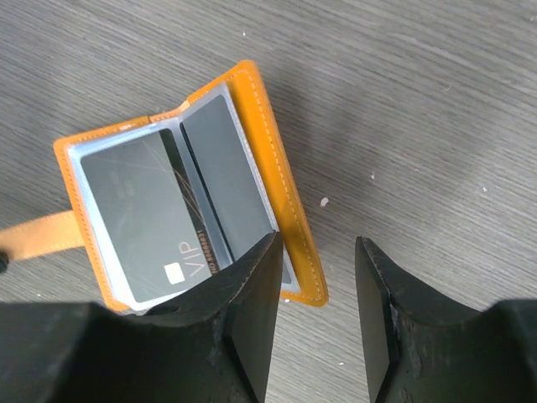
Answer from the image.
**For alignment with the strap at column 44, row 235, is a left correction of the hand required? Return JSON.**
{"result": true}

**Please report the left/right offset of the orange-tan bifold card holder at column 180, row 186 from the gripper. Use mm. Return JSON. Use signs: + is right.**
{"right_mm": -70}

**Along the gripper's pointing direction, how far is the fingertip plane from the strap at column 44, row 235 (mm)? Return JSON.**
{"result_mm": 31}

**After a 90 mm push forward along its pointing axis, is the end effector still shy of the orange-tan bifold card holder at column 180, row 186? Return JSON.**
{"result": false}

